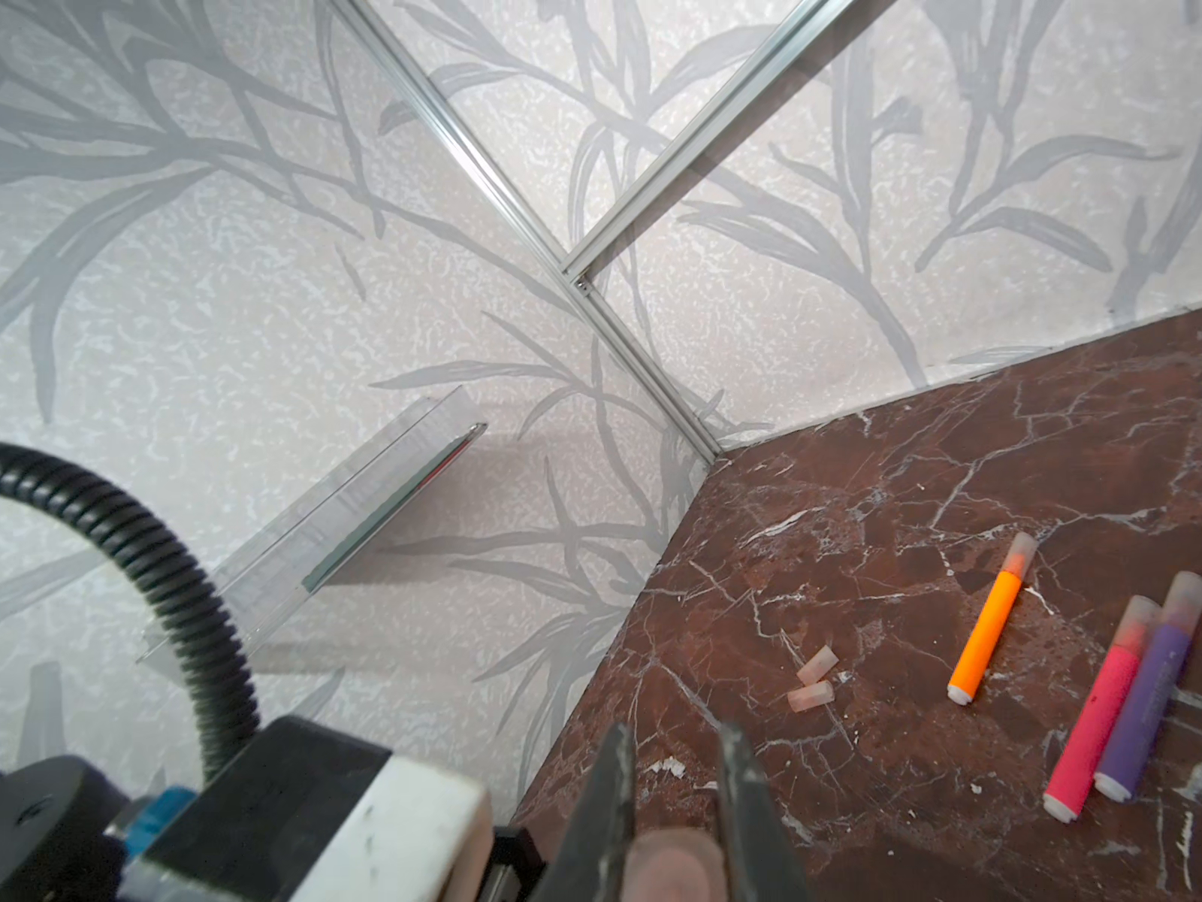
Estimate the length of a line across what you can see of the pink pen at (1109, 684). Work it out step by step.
Physical size ≈ 13.4 cm
Opposite edges: (1056, 817), (1145, 597)
Size in the image = sqrt((1145 - 1056)^2 + (817 - 597)^2) = 237 px
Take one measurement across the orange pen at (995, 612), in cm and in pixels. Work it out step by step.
Physical size ≈ 13.3 cm
Opposite edges: (956, 702), (1029, 535)
Size in the image = sqrt((1029 - 956)^2 + (702 - 535)^2) = 182 px
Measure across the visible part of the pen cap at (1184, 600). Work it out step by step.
Physical size ≈ 3.3 cm
Opposite edges: (1175, 626), (1195, 574)
Size in the image = sqrt((1195 - 1175)^2 + (626 - 574)^2) = 56 px
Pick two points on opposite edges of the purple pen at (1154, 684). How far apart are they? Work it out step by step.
Physical size ≈ 13.5 cm
Opposite edges: (1109, 797), (1198, 575)
Size in the image = sqrt((1198 - 1109)^2 + (797 - 575)^2) = 239 px
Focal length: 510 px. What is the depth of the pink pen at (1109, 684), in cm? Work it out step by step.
Distance = focal length * physical size / size in the image = 510 * 13.4 / 237 = 28.8 cm
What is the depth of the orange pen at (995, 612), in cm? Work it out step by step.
Distance = focal length * physical size / size in the image = 510 * 13.3 / 182 = 37.3 cm
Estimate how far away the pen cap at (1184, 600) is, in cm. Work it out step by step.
Distance = focal length * physical size / size in the image = 510 * 3.3 / 56 = 30.1 cm
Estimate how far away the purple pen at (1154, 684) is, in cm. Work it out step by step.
Distance = focal length * physical size / size in the image = 510 * 13.5 / 239 = 28.8 cm
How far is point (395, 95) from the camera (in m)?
0.73
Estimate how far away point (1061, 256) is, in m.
0.50
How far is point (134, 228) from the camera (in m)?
0.54
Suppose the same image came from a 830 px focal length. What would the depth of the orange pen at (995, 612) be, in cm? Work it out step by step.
Distance = focal length * physical size / size in the image = 830 * 13.3 / 182 = 60.7 cm
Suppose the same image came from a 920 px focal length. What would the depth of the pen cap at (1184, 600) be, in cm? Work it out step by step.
Distance = focal length * physical size / size in the image = 920 * 3.3 / 56 = 54.2 cm
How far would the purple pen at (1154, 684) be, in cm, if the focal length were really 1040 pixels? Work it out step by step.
Distance = focal length * physical size / size in the image = 1040 * 13.5 / 239 = 58.7 cm
